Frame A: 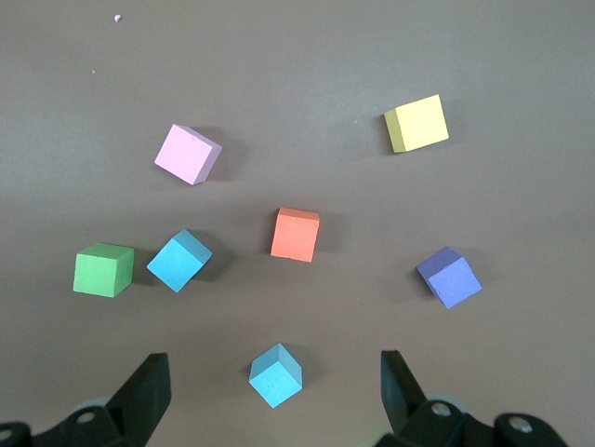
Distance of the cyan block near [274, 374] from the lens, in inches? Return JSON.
{"result_in": 22.1}
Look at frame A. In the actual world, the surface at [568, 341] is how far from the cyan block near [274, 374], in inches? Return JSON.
{"result_in": 19.6}
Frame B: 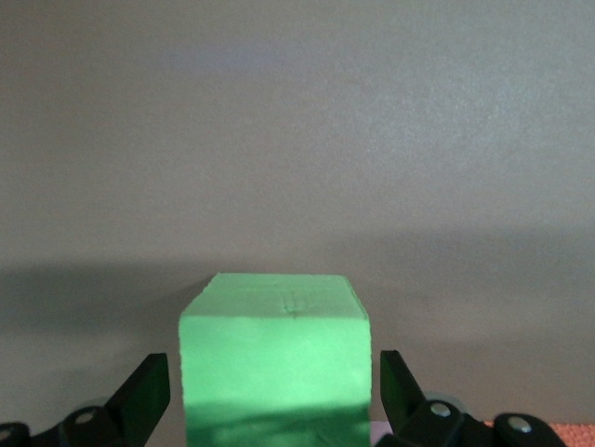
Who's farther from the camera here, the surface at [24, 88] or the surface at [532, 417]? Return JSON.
{"result": "surface at [24, 88]"}
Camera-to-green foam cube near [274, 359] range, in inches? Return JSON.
{"result_in": 4.1}
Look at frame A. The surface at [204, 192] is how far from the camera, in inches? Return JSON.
{"result_in": 21.8}
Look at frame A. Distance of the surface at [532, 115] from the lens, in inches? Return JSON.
{"result_in": 20.9}
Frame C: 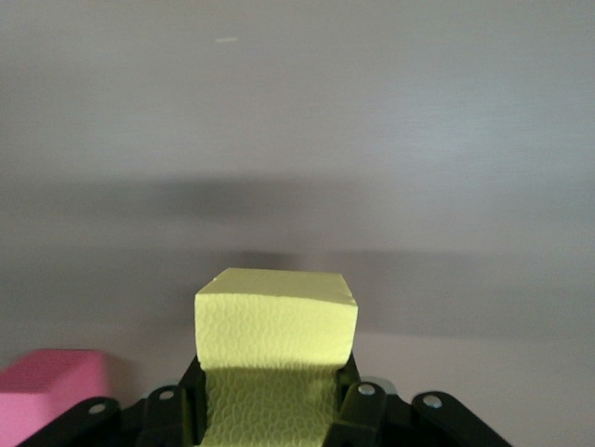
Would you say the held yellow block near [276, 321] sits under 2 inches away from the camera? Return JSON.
{"result": false}
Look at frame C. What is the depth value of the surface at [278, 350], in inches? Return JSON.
{"result_in": 5.1}
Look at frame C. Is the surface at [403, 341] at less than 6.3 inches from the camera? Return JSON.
{"result": false}
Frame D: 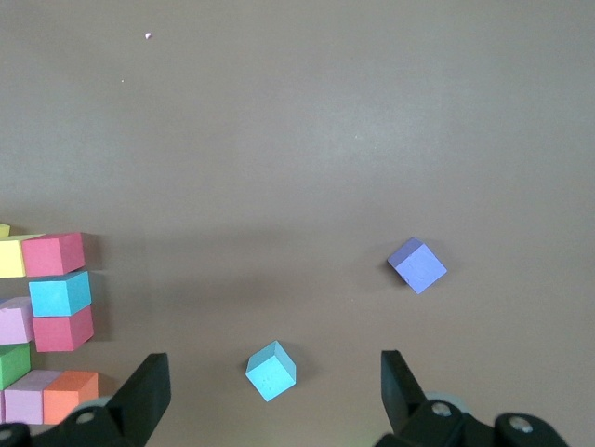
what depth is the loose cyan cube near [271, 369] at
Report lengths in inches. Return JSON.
{"result_in": 23.3}
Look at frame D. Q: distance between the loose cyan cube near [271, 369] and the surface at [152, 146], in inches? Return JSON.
{"result_in": 16.4}
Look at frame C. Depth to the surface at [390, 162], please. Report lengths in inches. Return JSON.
{"result_in": 9.9}
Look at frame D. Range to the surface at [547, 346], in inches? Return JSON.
{"result_in": 25.0}
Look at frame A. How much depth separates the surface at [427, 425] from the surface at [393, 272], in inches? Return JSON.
{"result_in": 19.0}
